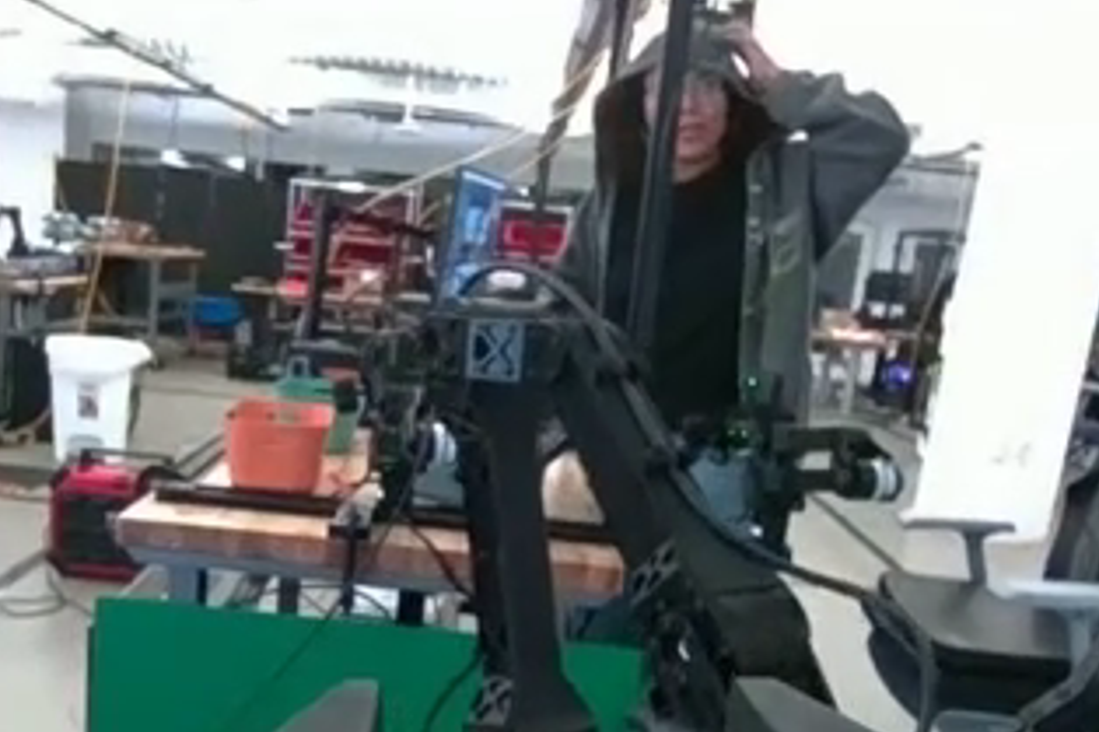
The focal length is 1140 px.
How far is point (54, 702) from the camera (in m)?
3.123
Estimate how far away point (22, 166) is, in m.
5.320
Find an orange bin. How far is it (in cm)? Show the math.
Pixel: (271, 429)
Endpoints: (227, 441), (324, 450)
Size in the image = sqrt((324 - 227)^2 + (450 - 441)^2) = 97 px
Real size: about 17.3 cm
Depth = focal length * real size / size in the image = 1140 * 17.3 / 97 = 203.3 cm
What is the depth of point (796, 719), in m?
0.095
